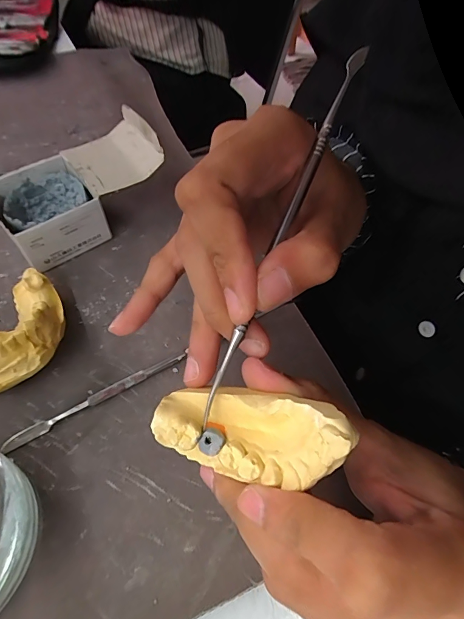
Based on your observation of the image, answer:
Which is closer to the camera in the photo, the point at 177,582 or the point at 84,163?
the point at 177,582

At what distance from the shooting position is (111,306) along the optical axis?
0.753 feet

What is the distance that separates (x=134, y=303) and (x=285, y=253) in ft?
0.224

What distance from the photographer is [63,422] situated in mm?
190

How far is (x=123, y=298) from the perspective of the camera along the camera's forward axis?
233mm

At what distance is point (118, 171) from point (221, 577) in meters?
0.226

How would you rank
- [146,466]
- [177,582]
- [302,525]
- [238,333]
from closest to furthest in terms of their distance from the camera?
[302,525]
[238,333]
[177,582]
[146,466]

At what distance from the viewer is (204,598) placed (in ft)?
0.496

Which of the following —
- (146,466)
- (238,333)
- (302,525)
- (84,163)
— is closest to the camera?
(302,525)

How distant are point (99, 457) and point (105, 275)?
4.43 inches

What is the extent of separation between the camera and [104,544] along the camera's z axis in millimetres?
164

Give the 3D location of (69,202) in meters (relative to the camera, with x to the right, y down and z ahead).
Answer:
(-0.108, -0.071, 0.252)

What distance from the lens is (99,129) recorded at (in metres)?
0.322

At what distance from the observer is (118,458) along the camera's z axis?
18.3cm

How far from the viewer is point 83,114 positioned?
331 millimetres

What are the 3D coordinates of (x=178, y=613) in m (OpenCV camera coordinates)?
(-0.021, 0.119, 0.148)

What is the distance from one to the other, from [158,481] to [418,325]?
0.660 ft

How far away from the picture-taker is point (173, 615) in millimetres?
147

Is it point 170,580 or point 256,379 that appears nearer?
point 256,379

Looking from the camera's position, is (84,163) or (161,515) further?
(84,163)

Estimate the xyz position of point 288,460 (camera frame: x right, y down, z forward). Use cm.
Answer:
(1.7, 4.6, 11.6)

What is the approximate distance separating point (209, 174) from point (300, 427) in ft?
0.273

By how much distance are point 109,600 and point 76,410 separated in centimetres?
8.2
